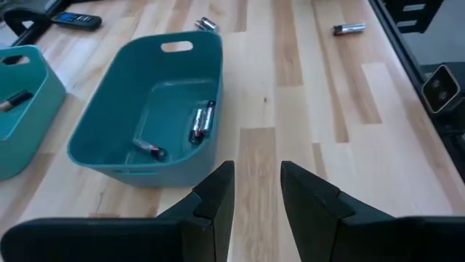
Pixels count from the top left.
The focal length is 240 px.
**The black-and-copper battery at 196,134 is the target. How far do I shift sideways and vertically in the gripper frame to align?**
The gripper should go 6.0 cm left and 4.9 cm down.

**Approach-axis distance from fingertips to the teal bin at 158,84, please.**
Around 28.5 cm forward.

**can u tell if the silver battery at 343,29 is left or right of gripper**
That's right.

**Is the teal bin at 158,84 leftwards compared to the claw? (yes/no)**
yes

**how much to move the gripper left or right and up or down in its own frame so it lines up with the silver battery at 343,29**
The sideways and vertical offset from the gripper's axis to the silver battery at 343,29 is 17.0 cm right and 8.5 cm up.

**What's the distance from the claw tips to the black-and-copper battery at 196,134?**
Around 20.3 cm to the black-and-copper battery at 196,134.

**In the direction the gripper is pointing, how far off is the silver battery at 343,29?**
33.1 cm ahead.

